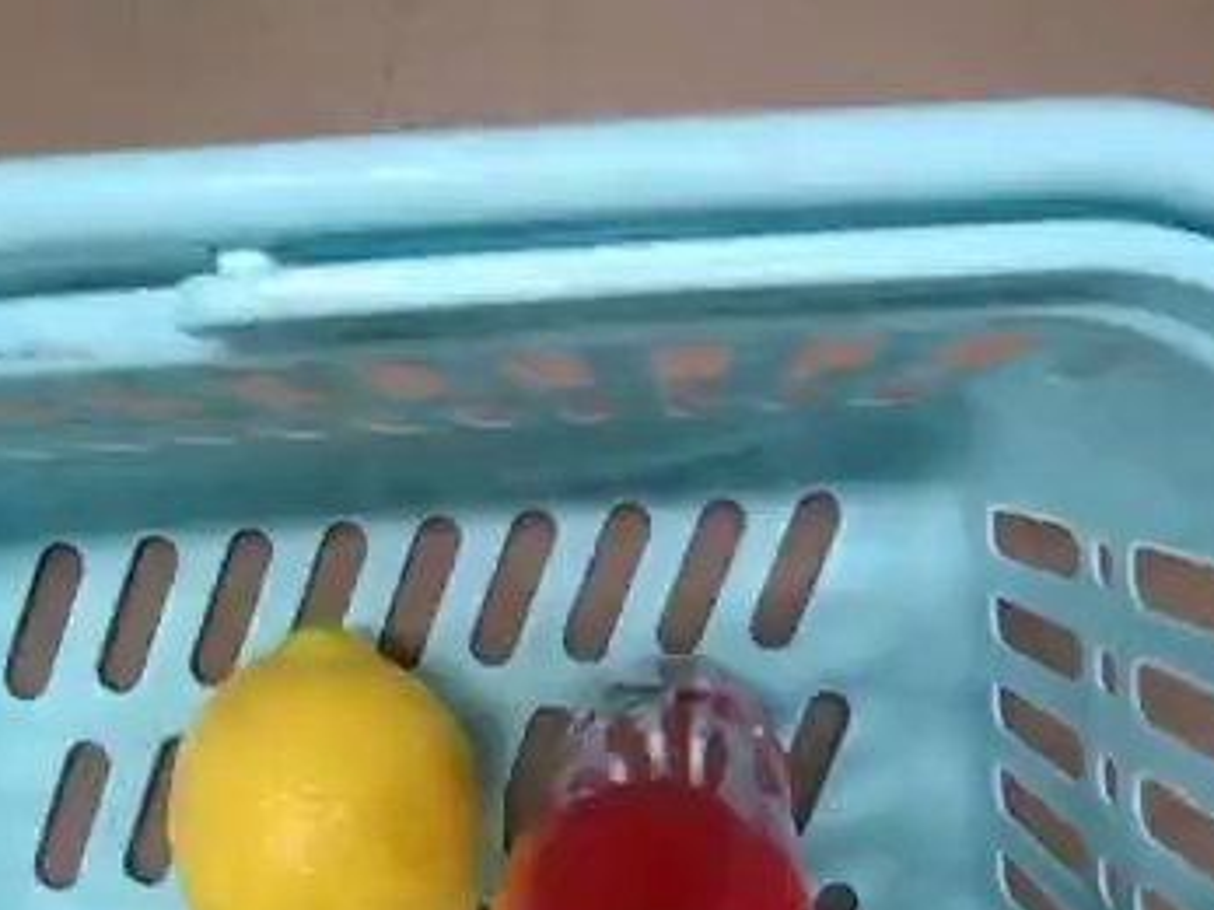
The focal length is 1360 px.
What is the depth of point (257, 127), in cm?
29.8
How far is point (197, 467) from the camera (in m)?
0.307
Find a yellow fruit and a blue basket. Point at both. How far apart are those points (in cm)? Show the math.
Yellow fruit: pixel (323, 789), depth ~ 26.6 cm
Blue basket: pixel (1138, 505), depth ~ 21.2 cm
Difference in the image plane ~ 15.2 cm
Depth difference = 26.6 - 21.2 = 5.4 cm
Total distance = sqrt(difference in the image plane**2 + depth difference**2) = sqrt(15.2**2 + 5.4**2) = 16.1 cm
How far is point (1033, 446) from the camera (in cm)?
25.9
